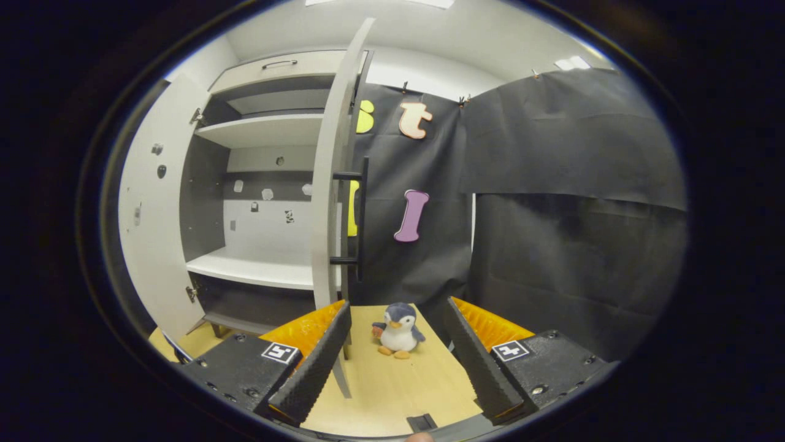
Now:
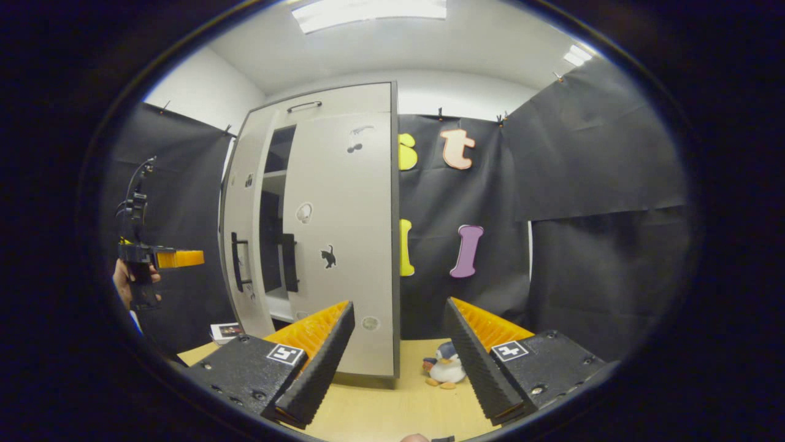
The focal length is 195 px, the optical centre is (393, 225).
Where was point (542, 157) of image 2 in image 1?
[496, 137]
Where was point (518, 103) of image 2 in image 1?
[483, 89]
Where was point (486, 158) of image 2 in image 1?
[440, 132]
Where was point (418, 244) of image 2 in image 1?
[364, 204]
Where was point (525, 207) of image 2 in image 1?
[471, 180]
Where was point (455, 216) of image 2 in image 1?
[403, 181]
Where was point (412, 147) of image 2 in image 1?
[370, 113]
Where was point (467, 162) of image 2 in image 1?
[421, 133]
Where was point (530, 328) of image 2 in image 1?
[473, 296]
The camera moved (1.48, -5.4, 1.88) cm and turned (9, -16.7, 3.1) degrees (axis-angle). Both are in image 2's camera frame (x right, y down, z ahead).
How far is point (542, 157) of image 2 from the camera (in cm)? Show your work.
In image 1: (496, 137)
Lens distortion: too large to triangulate
Depth ≈ 60.7 cm
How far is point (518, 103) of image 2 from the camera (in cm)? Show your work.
In image 1: (483, 89)
Lens distortion: too large to triangulate
Depth ≈ 94.4 cm
